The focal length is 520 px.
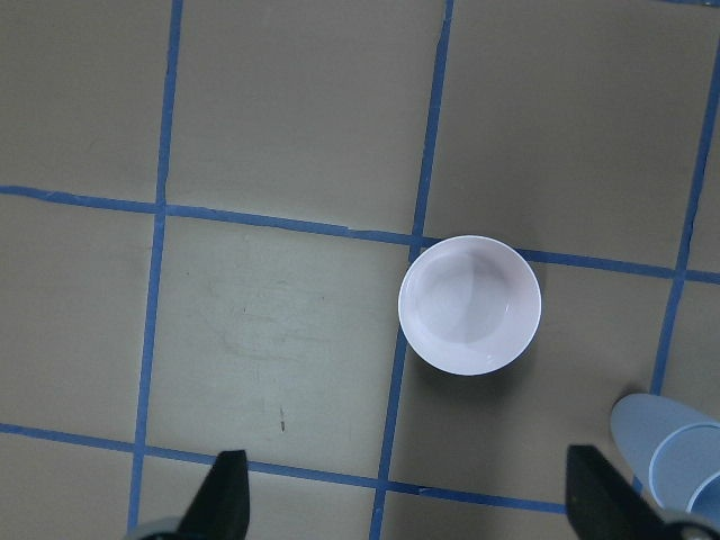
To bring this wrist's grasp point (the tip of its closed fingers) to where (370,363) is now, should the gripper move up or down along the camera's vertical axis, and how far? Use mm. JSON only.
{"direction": "down", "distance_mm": 31}

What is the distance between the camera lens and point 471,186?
1.546ft

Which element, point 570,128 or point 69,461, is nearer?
point 570,128

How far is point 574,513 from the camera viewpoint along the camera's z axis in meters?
0.14

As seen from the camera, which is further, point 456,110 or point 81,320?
point 81,320

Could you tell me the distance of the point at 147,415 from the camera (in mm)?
508

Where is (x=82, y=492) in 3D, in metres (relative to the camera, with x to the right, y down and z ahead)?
(-0.283, 0.224, 0.519)

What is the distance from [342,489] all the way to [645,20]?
1.670ft

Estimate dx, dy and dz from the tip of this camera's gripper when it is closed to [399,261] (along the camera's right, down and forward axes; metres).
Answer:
(0.021, -0.065, 0.321)

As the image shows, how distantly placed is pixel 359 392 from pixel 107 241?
278mm

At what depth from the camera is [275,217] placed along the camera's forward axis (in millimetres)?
482

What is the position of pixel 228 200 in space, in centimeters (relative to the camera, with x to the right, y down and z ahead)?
(-12.6, -6.3, 48.3)

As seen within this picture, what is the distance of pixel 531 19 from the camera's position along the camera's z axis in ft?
1.49

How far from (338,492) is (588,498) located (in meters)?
0.42

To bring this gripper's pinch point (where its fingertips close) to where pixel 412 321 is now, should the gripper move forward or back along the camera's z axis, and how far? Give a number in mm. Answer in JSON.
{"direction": "forward", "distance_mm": 315}

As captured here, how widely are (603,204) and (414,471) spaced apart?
0.30 metres

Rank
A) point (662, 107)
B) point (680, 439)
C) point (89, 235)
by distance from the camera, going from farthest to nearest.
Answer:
point (89, 235), point (662, 107), point (680, 439)

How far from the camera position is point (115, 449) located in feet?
1.68

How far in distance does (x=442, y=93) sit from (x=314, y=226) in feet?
0.54

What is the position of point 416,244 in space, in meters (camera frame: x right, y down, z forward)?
(0.048, -0.023, 0.480)

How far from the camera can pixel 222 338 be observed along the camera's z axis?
1.629 ft

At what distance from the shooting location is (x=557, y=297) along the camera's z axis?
47.8cm

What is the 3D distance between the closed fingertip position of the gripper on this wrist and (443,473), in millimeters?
372

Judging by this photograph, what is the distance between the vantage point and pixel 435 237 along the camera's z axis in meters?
0.48

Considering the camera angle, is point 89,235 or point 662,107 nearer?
point 662,107

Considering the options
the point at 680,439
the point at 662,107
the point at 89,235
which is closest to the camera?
the point at 680,439

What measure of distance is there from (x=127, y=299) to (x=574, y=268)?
0.42m
